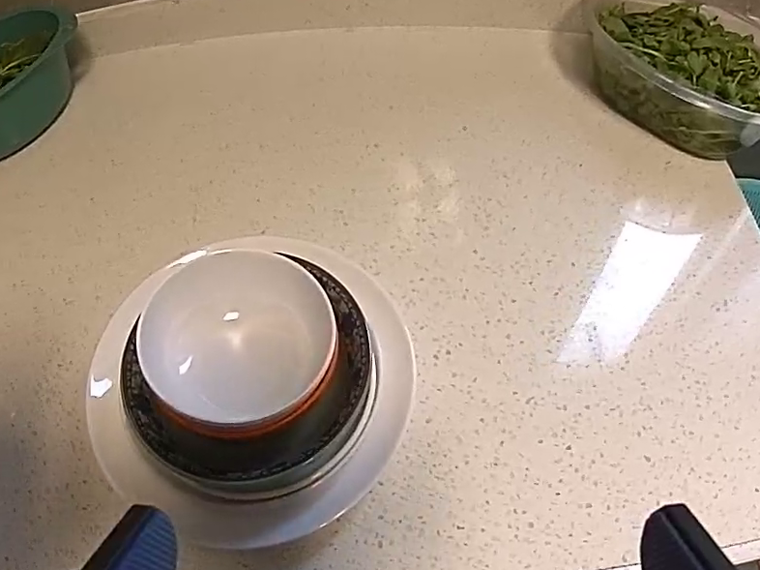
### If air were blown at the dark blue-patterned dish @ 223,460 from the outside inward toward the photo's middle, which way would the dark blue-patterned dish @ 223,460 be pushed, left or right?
right

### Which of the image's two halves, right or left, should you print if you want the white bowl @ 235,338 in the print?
left

